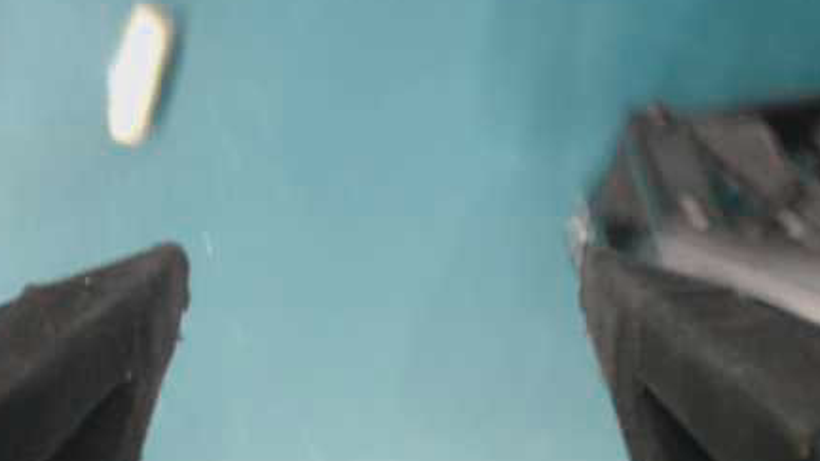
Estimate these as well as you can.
### camera to the tiny whitish rod distance pls
a. 27.6cm
b. 13.5cm
c. 115.1cm
d. 56.4cm
a. 27.6cm

### longest dimension the tiny whitish rod
a. 3.1cm
b. 1.5cm
a. 3.1cm

### Estimate the tiny whitish rod's real width, not how big it looks in the image.
a. 7.1cm
b. 1.2cm
c. 3.9cm
d. 2.2cm
b. 1.2cm

